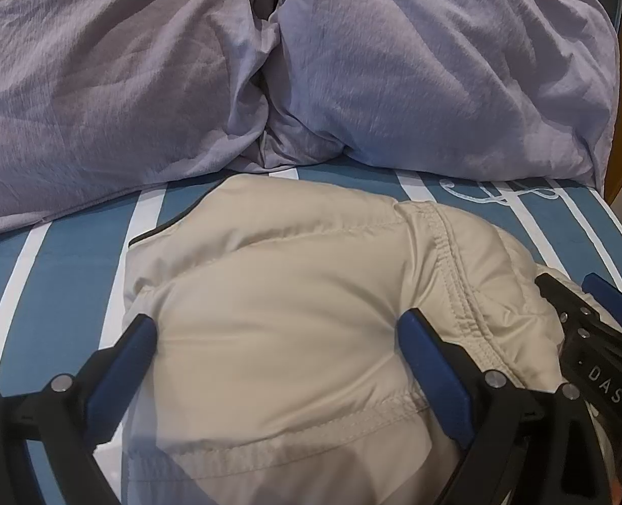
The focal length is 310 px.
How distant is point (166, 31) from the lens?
0.19 meters

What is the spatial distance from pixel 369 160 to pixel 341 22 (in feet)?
0.47

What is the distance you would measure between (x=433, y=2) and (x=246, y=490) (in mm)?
326

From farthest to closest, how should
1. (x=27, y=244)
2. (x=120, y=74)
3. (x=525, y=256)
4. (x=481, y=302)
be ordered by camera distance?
(x=27, y=244) → (x=120, y=74) → (x=525, y=256) → (x=481, y=302)

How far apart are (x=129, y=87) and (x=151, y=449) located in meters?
0.25

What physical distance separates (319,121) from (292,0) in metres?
0.12

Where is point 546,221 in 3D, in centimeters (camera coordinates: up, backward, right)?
(3.0, -28.8, 27.9)

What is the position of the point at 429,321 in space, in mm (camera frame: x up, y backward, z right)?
(-27, -114, 47)

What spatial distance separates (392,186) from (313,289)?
22.2 centimetres

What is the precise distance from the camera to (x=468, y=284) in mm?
115

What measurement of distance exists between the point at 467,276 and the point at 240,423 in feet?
0.33

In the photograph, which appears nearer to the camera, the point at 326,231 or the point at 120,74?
the point at 326,231

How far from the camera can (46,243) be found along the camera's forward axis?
22.0cm

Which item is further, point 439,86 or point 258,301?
point 439,86

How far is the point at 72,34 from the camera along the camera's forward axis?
14.0cm

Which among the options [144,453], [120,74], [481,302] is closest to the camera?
[144,453]

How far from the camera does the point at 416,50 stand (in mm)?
207

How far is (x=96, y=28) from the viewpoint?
0.15 m

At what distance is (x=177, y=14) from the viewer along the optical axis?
185 millimetres

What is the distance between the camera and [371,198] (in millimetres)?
138

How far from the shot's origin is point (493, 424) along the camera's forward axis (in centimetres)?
5.5

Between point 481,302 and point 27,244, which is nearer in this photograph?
point 481,302

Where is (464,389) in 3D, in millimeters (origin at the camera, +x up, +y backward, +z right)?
(-37, -70, 42)
